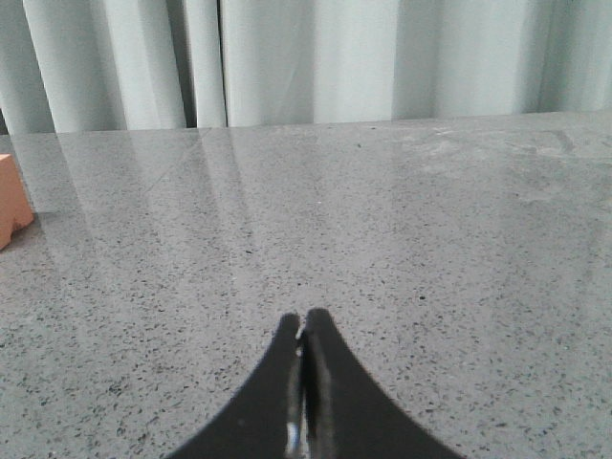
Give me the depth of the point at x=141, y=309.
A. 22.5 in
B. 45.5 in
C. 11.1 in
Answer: C. 11.1 in
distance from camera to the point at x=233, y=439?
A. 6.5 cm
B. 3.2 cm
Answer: A. 6.5 cm
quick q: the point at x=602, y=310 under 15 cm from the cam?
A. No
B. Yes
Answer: A. No
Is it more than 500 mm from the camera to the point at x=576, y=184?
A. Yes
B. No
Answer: B. No
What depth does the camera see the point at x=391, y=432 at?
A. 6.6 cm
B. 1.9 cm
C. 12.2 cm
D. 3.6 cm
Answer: A. 6.6 cm
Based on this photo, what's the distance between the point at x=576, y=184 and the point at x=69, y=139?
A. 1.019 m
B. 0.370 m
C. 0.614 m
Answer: C. 0.614 m
